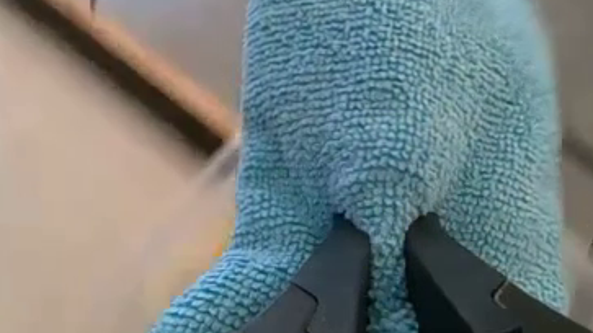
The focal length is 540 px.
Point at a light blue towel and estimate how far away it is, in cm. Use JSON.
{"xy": [368, 219], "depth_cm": 9.8}
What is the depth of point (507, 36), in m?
0.13
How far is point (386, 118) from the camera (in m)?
0.10
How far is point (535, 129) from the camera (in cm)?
12.3
